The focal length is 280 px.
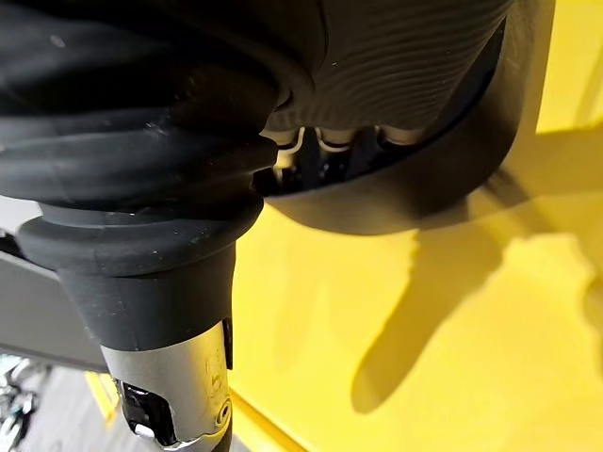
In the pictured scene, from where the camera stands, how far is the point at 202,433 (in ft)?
0.25

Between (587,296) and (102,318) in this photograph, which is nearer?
(102,318)

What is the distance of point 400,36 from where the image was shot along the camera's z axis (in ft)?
0.18

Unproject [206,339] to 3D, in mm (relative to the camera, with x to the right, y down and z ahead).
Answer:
(-20, 23, 66)

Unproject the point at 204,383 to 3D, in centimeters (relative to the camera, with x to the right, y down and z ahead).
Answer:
(-2.2, 3.6, 7.1)

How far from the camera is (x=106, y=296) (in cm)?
5.4

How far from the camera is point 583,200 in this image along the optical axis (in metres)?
0.13

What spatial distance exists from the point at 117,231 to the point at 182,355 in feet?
0.10

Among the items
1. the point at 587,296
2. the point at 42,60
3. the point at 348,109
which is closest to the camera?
the point at 42,60

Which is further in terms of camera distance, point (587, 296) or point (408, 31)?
point (587, 296)

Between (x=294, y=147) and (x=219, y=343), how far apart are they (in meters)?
0.09

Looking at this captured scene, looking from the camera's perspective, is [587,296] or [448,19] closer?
[448,19]

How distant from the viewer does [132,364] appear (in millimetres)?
61

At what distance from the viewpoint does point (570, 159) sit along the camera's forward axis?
0.13 meters

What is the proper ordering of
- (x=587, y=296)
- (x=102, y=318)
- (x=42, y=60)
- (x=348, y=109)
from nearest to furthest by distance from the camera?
(x=42, y=60), (x=102, y=318), (x=348, y=109), (x=587, y=296)

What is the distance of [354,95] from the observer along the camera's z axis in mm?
71

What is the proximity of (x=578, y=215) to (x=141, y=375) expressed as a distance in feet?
0.58

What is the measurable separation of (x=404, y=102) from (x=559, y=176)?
112mm

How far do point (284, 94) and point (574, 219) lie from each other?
0.478ft

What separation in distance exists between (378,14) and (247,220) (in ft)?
0.14

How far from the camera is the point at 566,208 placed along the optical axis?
0.13 meters

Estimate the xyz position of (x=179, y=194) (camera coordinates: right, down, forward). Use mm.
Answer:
(-20, -7, 48)

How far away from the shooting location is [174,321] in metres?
0.06
